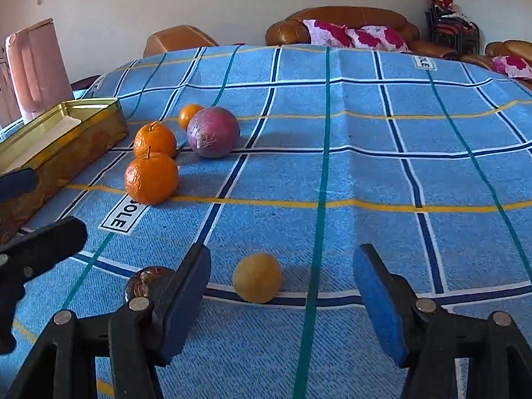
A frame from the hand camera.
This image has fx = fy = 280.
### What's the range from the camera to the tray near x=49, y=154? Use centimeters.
Roughly 22.4 cm.

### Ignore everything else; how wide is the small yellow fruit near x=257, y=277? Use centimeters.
Probably around 2.7 cm.

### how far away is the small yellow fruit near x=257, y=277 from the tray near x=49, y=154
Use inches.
10.4 in or so.

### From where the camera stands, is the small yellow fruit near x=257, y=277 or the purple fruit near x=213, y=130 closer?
That's the small yellow fruit.

